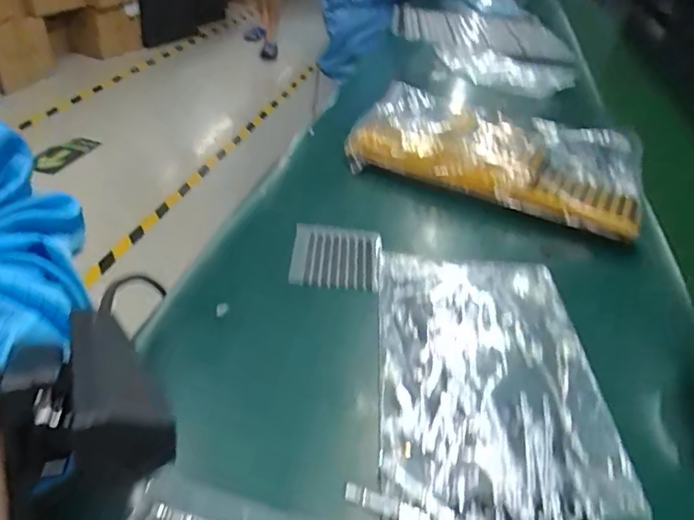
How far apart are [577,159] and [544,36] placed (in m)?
0.649

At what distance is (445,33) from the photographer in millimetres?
1117

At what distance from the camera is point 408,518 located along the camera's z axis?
9.23 inches

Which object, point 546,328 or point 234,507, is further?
point 546,328

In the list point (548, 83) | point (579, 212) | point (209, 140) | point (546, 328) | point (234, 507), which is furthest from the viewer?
point (209, 140)

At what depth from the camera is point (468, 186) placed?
0.461 m

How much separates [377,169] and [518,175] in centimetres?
12.9

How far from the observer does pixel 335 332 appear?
1.059ft

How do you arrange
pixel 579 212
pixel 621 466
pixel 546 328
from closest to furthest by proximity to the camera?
pixel 621 466 → pixel 546 328 → pixel 579 212

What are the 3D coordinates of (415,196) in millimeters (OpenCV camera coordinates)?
(64, -59, 476)

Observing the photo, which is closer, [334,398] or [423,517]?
[423,517]

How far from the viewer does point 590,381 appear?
1.008 ft

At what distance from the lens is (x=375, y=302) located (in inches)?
13.76

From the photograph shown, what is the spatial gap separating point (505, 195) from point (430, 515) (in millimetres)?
297

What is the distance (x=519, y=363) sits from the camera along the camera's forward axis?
1.036 ft

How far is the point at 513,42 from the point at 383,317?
38.42 inches

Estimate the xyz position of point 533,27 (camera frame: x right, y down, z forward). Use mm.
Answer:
(395, -494, 1088)

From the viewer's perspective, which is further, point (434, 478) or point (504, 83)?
point (504, 83)

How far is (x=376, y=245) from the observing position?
1.330 ft

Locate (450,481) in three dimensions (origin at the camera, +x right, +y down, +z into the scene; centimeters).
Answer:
(5.0, 10.7, 24.7)

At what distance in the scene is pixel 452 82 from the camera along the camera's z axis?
834mm

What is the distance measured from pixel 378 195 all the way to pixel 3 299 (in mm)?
346

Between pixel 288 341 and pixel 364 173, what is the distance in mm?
231
